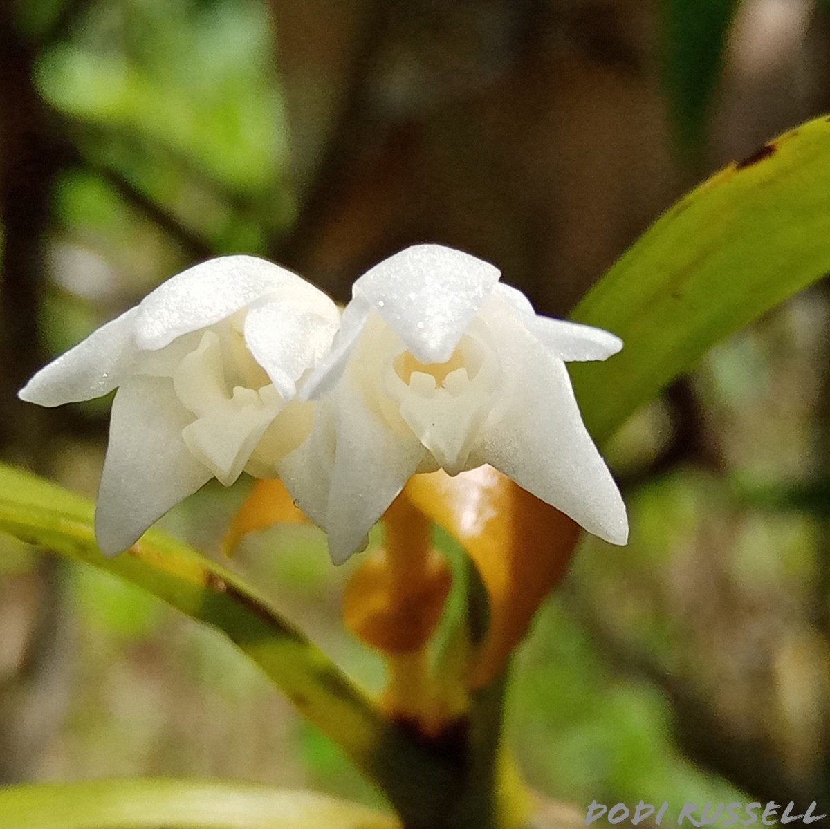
the white petal at pixel x=550, y=439 camera depth:
55 millimetres
the white petal at pixel x=550, y=439 measured length:
11 millimetres
the drooping orange sheath at pixel x=501, y=550 camera distance:
67 millimetres
distance from camera to the orchid bloom pair:
54 millimetres
distance between the white orchid flower at pixel x=448, y=397 and the white petal at pixel x=550, y=439:
5 millimetres
